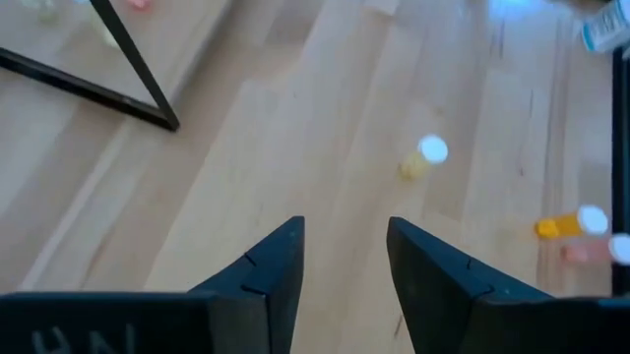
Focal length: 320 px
<question>what is distance of the orange bottle @ <569, 224> to the camera
1. 13 inches
2. 7 inches</question>
<answer>1</answer>
<question>What's nearer the camera in this picture, pixel <605, 184> or pixel <35, 278>?
1. pixel <35, 278>
2. pixel <605, 184></question>
<answer>1</answer>
<question>Estimate how far from the lens pixel <319, 325> is.
1. 2 inches
2. 3 inches
3. 6 inches
4. 12 inches</question>
<answer>4</answer>
